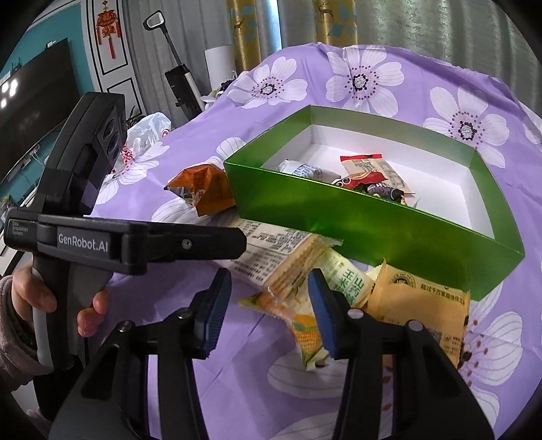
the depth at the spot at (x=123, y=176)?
Somewhere near 13.1 inches.
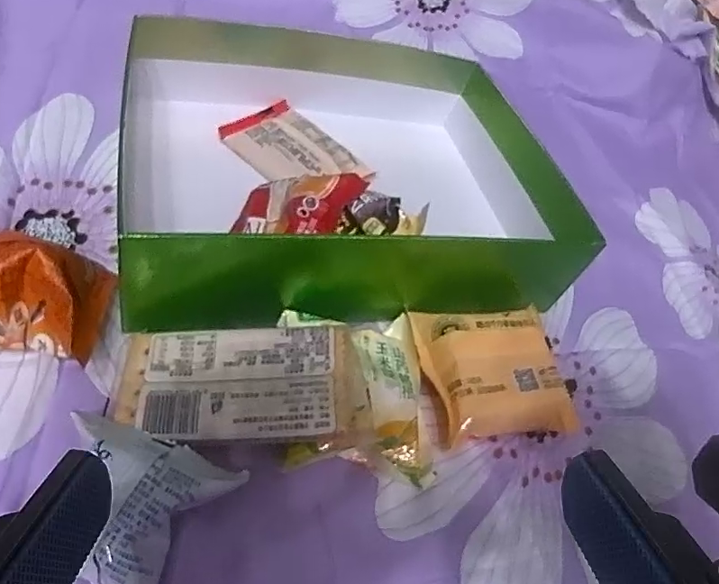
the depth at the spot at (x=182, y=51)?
Somewhere near 13.3 inches.
